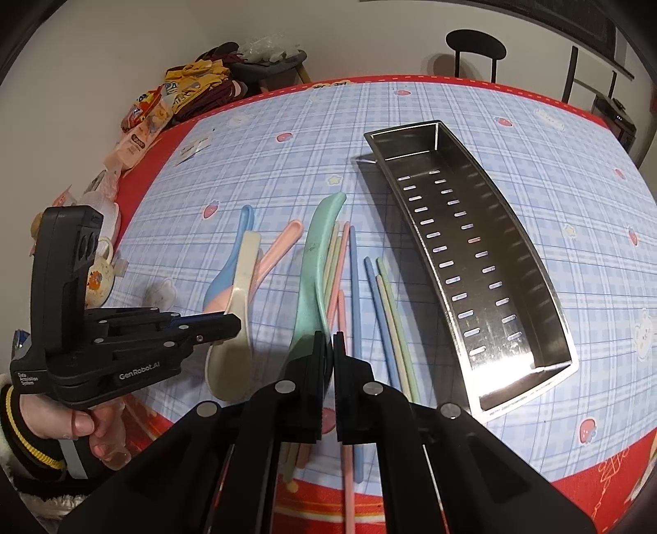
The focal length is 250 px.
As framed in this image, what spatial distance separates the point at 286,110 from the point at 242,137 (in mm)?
97

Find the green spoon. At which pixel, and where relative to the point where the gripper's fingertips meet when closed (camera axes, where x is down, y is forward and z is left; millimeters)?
(316, 263), offset (-42, 6, 7)

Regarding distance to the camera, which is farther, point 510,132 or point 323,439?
point 510,132

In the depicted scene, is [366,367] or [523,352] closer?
[366,367]

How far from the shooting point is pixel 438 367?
172 mm

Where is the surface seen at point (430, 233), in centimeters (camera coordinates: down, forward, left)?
(-3.7, 22.2, -9.8)

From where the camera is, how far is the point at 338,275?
8.81 inches

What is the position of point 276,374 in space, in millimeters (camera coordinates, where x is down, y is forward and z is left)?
(86, 201, 43)

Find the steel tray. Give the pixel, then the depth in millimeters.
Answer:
[530, 247], 151 millimeters

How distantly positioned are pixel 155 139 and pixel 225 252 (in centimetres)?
65.4

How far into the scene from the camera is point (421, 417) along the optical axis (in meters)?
0.068

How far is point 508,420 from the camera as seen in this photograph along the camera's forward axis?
5.31 inches

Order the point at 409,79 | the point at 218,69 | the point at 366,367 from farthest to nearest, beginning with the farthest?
the point at 218,69 → the point at 409,79 → the point at 366,367

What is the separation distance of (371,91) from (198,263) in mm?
408

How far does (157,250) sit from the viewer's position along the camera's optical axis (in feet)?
1.034

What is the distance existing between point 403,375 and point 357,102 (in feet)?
1.355

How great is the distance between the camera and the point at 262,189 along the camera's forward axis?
306 mm

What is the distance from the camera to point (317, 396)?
0.077 m

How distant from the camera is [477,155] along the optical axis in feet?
0.823
